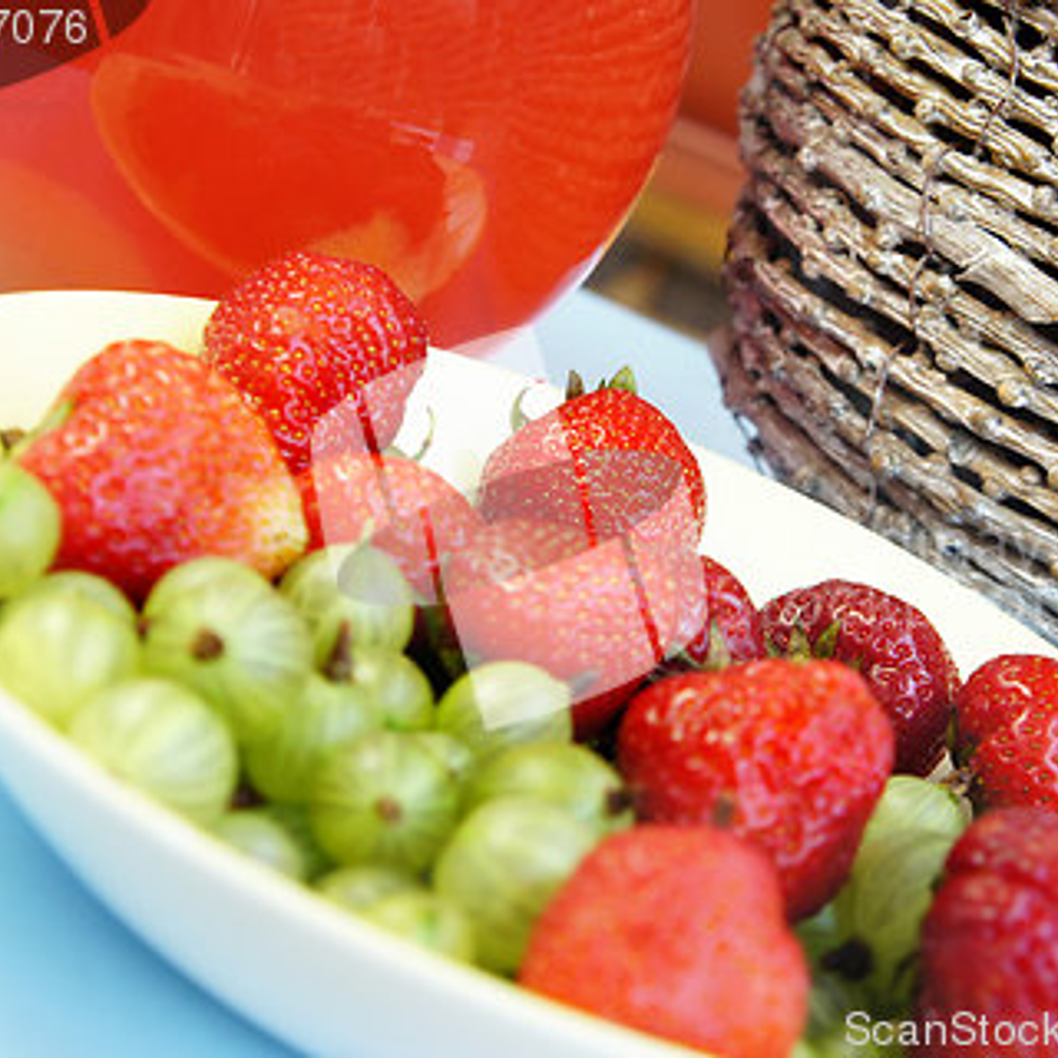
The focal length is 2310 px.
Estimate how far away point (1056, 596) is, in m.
0.375
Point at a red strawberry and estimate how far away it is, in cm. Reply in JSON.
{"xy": [163, 471], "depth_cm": 28.7}
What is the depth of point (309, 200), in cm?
37.0
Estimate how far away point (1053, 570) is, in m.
0.372
